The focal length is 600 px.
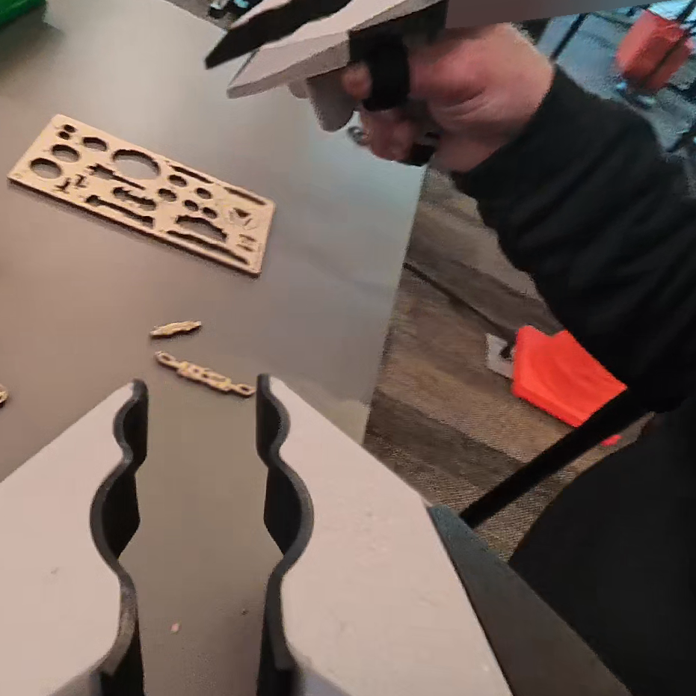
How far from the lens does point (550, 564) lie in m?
0.271

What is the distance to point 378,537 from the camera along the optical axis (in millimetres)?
88

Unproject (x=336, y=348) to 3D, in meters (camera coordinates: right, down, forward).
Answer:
(-0.012, 0.004, 0.393)

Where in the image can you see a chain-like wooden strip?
(204,374)

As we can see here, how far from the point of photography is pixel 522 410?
1.696 m

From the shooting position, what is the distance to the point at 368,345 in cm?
41.0

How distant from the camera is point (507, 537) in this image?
1.351 metres

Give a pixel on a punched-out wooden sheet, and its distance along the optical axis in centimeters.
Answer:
(143, 193), 40.3 centimeters

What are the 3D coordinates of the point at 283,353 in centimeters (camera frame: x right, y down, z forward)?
(-4.2, 0.7, 36.7)

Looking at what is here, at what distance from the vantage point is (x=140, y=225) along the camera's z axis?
38.0 cm

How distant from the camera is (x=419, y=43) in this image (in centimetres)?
36.9

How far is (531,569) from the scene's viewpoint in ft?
0.919
